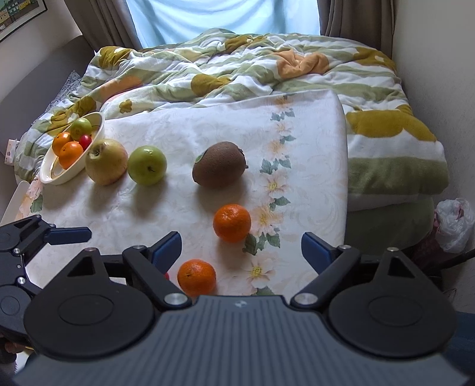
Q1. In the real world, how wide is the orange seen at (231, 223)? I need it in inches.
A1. 1.4

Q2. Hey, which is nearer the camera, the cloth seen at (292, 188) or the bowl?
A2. cloth

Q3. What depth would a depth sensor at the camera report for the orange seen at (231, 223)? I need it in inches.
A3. 7.8

